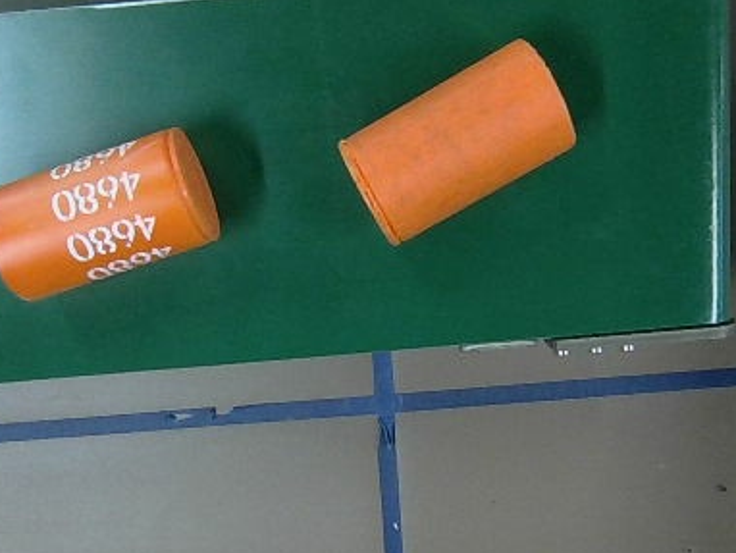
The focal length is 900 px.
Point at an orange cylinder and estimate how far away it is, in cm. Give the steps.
Location: (105, 214)
Endpoints: (78, 160), (117, 273)
Size in the image = √((117 - 78)² + (273 - 160)²) = 120 px
Physical size ≈ 4.6 cm
Depth = focal length · physical size / size in the image = 900 · 4.6 / 120 = 34.5 cm
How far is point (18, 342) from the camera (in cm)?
38.4
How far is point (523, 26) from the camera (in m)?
0.359
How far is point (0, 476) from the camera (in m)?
0.471
